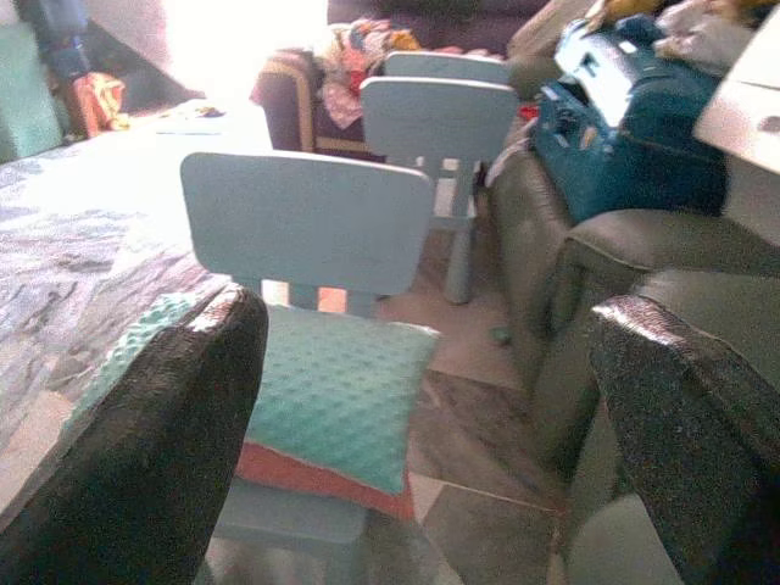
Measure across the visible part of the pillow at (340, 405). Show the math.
Real span ≈ 23.3 cm
Endpoints: (324, 493), (358, 318)
Span in pixels = √((358 − 324)² + (493 − 318)²) = 178 px
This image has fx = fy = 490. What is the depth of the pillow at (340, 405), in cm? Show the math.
Depth = focal length × real span / span in pixels = 490 × 23.3 / 178 = 64.1 cm
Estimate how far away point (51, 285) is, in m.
1.487
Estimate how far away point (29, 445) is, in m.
1.021
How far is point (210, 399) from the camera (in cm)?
7.3
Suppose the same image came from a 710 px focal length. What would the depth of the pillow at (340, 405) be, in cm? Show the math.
Depth = focal length × real span / span in pixels = 710 × 23.3 / 178 = 92.9 cm
